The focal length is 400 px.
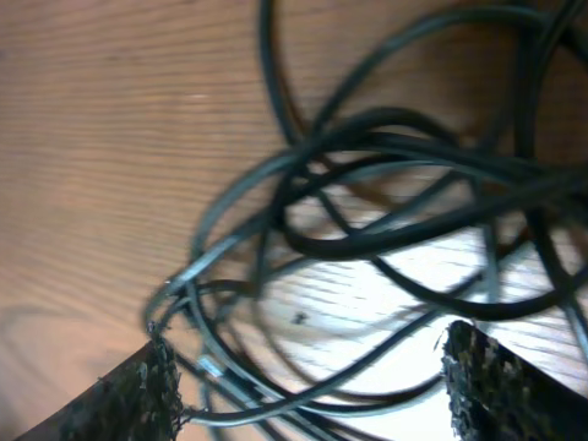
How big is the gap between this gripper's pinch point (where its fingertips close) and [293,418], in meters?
0.097

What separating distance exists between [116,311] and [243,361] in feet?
0.286

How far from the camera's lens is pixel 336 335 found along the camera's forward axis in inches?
6.27

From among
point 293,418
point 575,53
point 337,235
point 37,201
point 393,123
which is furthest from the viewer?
point 37,201

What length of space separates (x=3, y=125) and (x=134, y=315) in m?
0.134

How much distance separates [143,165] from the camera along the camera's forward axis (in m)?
0.184

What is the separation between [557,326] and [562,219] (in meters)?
0.035

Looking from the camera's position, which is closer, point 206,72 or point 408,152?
point 408,152

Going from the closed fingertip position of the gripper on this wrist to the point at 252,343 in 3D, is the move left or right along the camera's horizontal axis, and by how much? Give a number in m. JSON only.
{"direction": "left", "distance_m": 0.020}

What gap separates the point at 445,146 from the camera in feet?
0.368

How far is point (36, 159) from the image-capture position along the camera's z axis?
8.76 inches

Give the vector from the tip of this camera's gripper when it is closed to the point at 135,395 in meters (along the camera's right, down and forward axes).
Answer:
(-0.031, -0.002, -0.020)

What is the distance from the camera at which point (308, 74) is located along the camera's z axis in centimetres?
13.6

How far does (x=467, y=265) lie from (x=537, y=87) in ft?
0.184

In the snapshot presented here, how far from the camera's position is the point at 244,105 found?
5.93 inches

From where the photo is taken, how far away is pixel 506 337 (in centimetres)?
12.8

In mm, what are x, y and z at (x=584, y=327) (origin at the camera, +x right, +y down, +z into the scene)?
(84, 31, 113)

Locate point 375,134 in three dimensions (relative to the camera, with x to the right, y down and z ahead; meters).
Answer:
(0.026, -0.027, 0.125)

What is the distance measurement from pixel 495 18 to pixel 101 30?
0.520 feet

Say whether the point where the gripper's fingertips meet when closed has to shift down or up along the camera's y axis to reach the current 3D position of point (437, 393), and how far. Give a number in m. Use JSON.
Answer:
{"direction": "down", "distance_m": 0.029}

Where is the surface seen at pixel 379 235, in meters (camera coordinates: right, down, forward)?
(0.025, 0.004, 0.115)

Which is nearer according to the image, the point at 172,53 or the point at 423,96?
the point at 423,96

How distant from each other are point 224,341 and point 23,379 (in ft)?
0.728

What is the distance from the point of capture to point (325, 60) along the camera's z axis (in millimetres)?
132

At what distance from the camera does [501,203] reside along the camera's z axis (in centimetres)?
10.3

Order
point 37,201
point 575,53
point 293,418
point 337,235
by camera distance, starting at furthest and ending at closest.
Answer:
point 37,201 > point 293,418 > point 337,235 > point 575,53

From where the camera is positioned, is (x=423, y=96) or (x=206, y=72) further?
(x=206, y=72)
